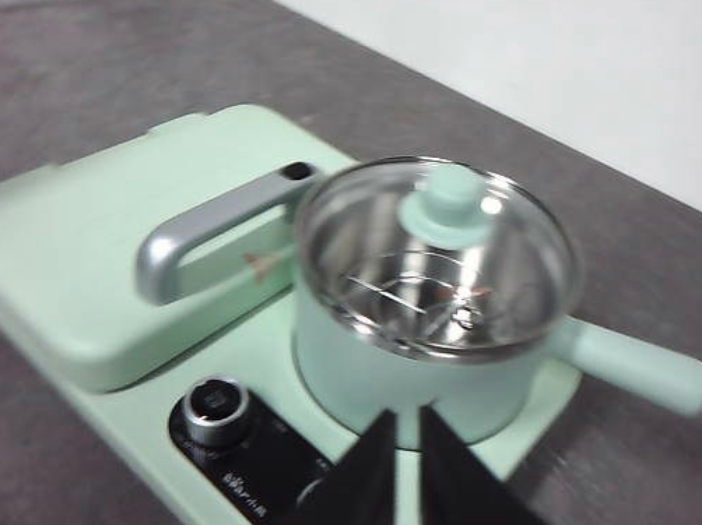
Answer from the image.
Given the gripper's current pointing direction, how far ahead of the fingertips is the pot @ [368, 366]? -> 17.1cm
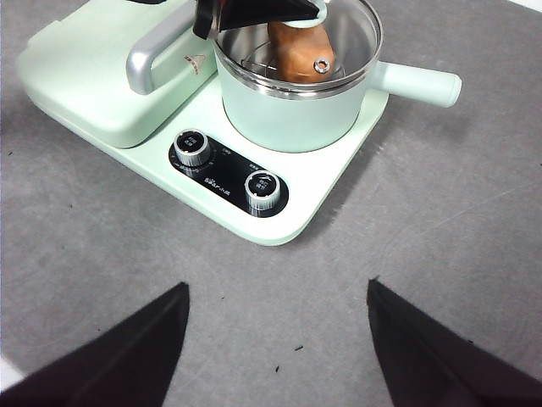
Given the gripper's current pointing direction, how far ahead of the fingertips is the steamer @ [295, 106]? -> 23.7cm
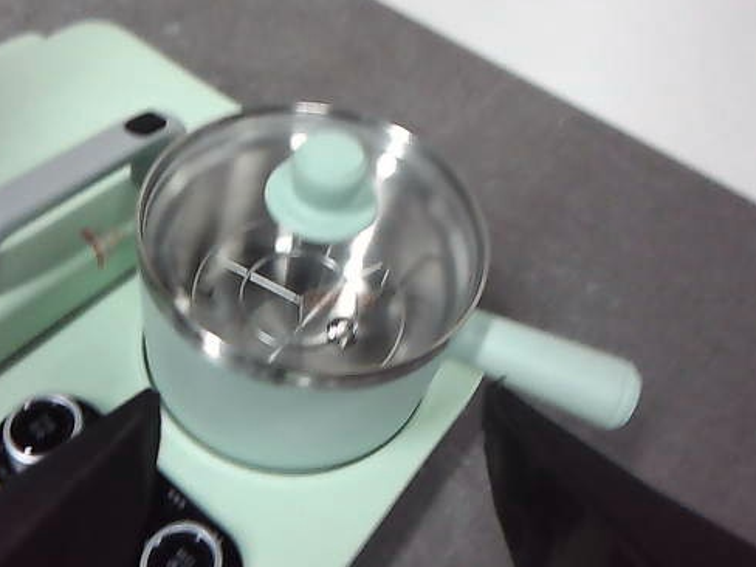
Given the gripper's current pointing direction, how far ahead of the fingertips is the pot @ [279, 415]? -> 13.7cm
